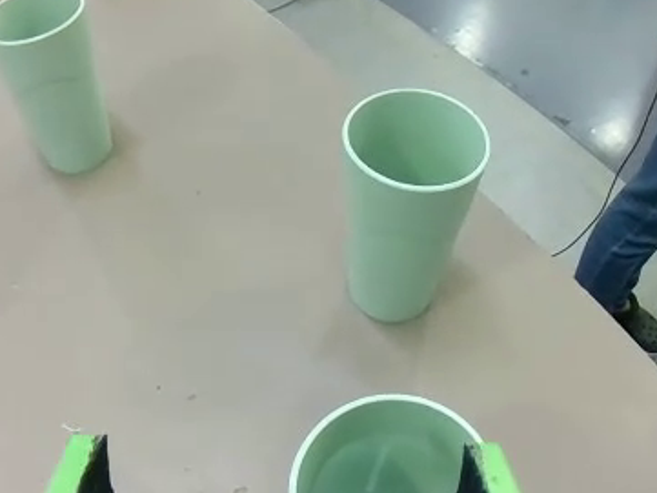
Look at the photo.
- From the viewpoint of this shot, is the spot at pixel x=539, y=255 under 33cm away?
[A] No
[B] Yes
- A
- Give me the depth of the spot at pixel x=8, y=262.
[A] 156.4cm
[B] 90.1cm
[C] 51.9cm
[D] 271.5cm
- C
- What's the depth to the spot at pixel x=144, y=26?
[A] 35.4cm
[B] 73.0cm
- B
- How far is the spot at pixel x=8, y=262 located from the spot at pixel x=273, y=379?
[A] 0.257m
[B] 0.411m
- A
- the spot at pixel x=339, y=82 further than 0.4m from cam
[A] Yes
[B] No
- A
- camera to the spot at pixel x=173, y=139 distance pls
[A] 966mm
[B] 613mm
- B
